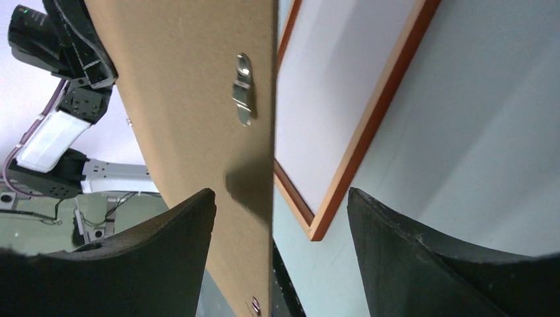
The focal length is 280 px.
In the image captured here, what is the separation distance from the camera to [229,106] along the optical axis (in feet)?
0.354

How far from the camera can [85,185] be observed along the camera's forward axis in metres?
0.592

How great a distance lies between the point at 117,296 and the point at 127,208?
114.1cm

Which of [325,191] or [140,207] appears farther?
[140,207]

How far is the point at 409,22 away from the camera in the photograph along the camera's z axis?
0.978 ft

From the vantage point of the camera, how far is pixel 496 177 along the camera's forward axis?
221mm

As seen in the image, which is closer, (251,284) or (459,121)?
(251,284)

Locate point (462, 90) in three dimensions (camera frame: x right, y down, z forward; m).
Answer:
(0.161, -0.062, 0.252)

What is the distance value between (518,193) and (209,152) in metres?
0.222

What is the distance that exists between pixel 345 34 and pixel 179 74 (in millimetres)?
335

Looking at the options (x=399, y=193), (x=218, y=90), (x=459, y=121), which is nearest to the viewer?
(x=218, y=90)

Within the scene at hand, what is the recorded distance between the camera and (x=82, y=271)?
5.1 cm

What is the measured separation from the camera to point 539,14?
20.9cm

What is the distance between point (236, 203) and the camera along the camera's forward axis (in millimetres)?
148

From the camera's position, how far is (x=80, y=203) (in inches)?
38.06

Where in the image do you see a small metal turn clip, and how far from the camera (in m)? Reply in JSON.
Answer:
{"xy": [245, 89], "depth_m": 0.094}

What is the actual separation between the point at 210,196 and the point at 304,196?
0.326 meters

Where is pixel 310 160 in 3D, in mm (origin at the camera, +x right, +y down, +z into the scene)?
(45, 1, 452)
